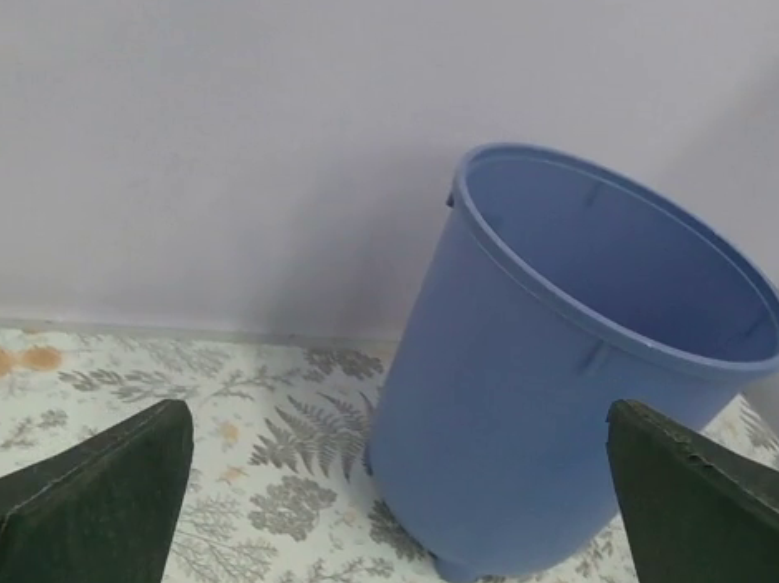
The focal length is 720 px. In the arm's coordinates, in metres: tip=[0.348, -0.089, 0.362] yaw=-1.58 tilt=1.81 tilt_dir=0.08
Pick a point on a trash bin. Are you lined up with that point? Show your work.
Trash bin: pixel (484, 404)
Where the gripper would land if lowered vertically: below the image
Error right in the image ≈ 0.112 m
Error up in the image ≈ 0.218 m
Image right, in the arm's axes = (cos(yaw), sin(yaw)) = (cos(-1.58), sin(-1.58)) = (-0.009, -1.000)
Image up, in the arm's axes = (-sin(yaw), cos(yaw)) = (1.000, -0.009)
Move = error right · image right + error up · image up = 0.112 · (-0.009, -1.000) + 0.218 · (1.000, -0.009) = (0.217, -0.114) m
Goal = tip + move = (0.348, -0.089) + (0.217, -0.114) = (0.565, -0.203) m
Distance to move = √(0.217² + (-0.114)²) = 0.245 m
Lined up (within 0.02 m)? 0.245 ≥ 0.02, so no
